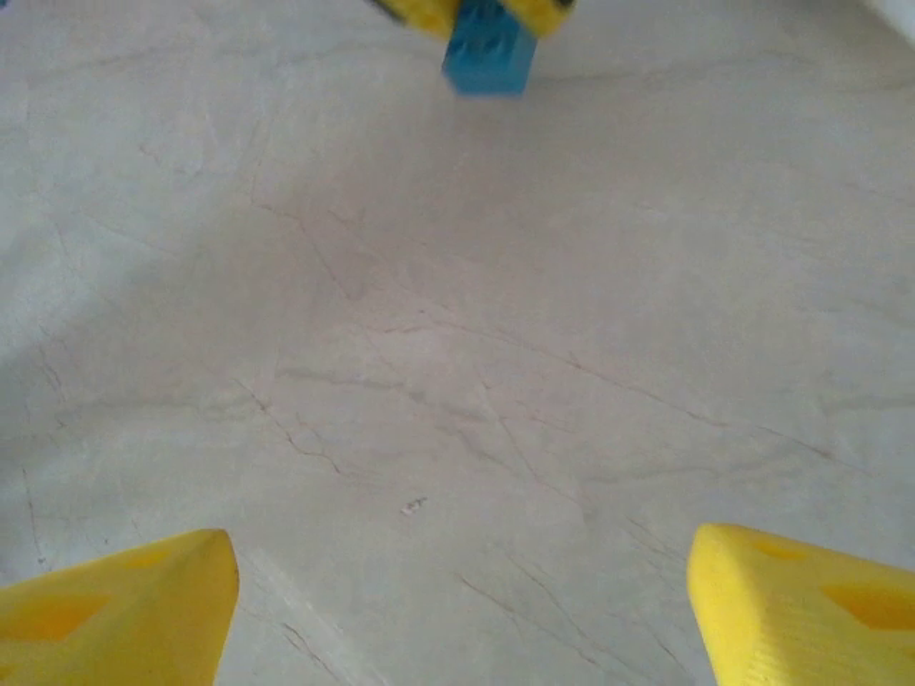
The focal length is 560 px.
> To aim straight at the blue lego @ x=491, y=49, how far up or down in the gripper's own frame should the gripper travel (cm)? Roughly is fine.
8 up
> Tell me whether the jaws would still fall short of the blue lego @ x=491, y=49 once pushed 30 cm along their axis. Reply YES or NO.
NO
> Does the blue lego @ x=491, y=49 lie on the left-hand or right-hand side of the gripper?
right
